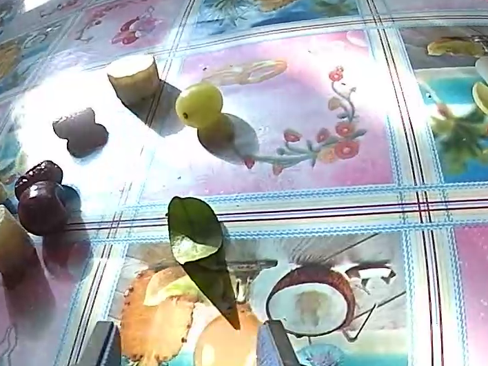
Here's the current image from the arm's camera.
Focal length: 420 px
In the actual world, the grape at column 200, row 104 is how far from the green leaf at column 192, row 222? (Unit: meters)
0.068
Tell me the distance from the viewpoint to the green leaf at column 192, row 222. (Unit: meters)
0.189
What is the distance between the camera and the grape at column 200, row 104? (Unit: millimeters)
215
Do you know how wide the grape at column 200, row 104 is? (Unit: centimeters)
2.6
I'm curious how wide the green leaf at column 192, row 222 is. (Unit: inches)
0.9
